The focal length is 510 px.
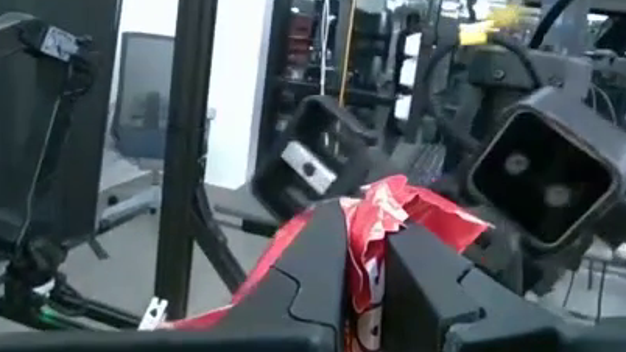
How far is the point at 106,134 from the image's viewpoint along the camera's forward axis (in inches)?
110.86

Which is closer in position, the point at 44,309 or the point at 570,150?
the point at 570,150

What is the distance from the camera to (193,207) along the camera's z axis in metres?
0.602

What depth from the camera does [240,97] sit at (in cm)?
346.9

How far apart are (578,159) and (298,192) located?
117mm

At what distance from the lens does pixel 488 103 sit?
256 millimetres

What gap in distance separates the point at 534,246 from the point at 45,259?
27.90 inches

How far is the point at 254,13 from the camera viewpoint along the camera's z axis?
338.4cm

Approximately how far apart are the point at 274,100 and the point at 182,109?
10.558 ft

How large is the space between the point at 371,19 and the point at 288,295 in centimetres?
358.9

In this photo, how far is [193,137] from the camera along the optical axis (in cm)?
58.1

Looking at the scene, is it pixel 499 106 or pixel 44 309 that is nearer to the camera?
pixel 499 106

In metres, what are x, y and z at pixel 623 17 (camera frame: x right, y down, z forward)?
(1.853, -0.942, 2.907)

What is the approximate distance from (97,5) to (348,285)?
2.564m

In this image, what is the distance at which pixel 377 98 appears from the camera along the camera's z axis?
356.8cm

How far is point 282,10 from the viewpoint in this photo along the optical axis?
361.0 cm

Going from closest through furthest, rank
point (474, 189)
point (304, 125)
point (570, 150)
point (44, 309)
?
point (570, 150), point (474, 189), point (304, 125), point (44, 309)

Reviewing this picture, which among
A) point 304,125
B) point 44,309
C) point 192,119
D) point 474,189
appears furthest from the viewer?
point 44,309

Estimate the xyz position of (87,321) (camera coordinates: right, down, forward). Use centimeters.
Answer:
(-32.1, 20.7, 73.6)

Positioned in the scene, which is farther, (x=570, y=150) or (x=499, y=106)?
(x=499, y=106)

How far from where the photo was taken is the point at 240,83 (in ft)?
11.317

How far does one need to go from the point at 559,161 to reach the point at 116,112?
301.1 centimetres

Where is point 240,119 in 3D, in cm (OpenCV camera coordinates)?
(-50.3, -40.0, 350.1)
